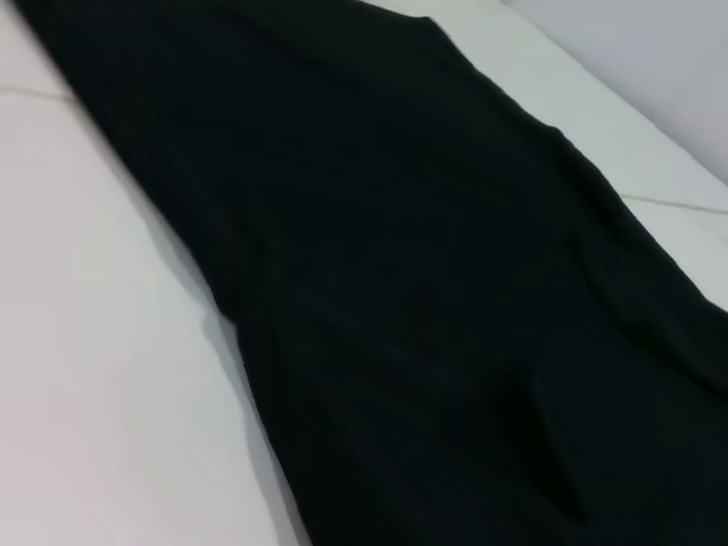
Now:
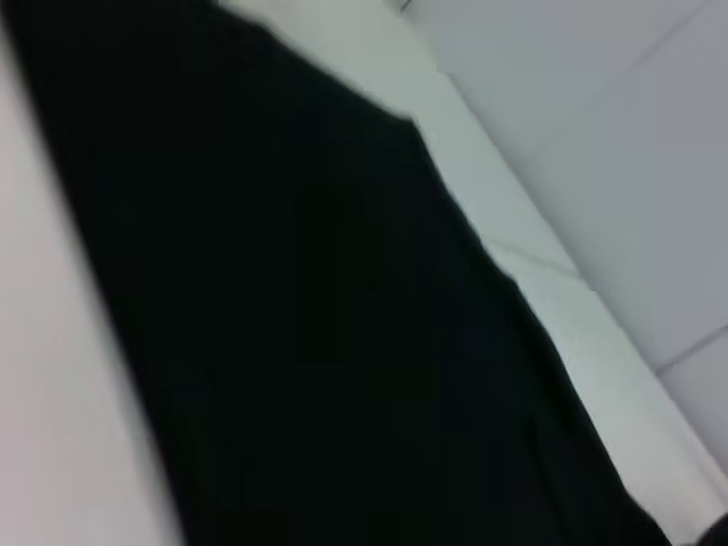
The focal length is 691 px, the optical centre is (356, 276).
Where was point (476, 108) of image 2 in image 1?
[602, 83]
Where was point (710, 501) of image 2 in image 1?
out of view
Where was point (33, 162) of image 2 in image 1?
[176, 249]
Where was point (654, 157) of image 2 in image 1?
out of view
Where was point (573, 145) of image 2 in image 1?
[724, 93]
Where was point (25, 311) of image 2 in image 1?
[195, 402]
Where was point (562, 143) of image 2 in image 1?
[710, 95]
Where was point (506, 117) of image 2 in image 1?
[639, 83]
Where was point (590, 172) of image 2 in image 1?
out of view
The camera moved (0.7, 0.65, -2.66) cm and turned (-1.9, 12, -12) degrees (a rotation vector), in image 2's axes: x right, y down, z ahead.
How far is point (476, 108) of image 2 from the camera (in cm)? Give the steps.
In image 1: (602, 83)
Lens distortion: small
Corrected for the turn = (602, 83) rotated by (1.9, -12, 12) degrees = (485, 108)
Parallax in x = 485 - 476 = 9 px, too small to triangulate
Depth by eye ≈ 115.9 cm
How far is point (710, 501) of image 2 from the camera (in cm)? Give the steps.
In image 1: out of view, so can't triangulate
Depth by eye ≈ 75.4 cm
